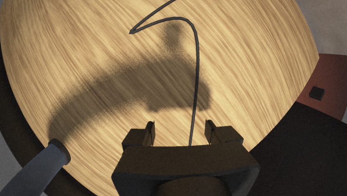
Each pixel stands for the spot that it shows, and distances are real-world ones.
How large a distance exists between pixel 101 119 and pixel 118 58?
0.127m

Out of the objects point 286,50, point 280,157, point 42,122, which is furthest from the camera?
point 280,157

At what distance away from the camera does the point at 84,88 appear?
0.211 metres

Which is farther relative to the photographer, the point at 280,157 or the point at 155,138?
the point at 280,157

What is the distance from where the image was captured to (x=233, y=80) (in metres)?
0.216

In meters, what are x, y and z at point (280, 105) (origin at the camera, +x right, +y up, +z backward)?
(0.266, -0.019, -0.234)

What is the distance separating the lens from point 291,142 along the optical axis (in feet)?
1.219

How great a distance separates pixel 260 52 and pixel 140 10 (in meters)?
0.246

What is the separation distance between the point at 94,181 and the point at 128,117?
11.24 inches

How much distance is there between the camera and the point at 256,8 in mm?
178

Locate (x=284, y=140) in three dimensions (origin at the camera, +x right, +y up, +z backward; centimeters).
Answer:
(53.2, -20.5, -41.6)

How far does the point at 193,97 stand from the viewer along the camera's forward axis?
21.9cm

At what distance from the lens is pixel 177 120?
23.2 centimetres

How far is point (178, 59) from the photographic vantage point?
0.205 meters

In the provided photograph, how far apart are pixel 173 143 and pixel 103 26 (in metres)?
0.269

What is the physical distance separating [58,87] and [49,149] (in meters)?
0.177

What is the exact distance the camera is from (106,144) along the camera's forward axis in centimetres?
24.4

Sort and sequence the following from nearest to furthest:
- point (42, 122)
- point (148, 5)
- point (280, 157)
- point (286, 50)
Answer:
point (148, 5) < point (286, 50) < point (42, 122) < point (280, 157)

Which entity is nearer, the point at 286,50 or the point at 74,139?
the point at 286,50

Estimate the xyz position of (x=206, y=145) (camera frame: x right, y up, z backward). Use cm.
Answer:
(2.5, -3.6, -8.9)

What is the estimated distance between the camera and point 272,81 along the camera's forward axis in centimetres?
21.9

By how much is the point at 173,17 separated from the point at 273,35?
8.74 inches

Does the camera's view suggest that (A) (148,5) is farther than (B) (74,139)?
No
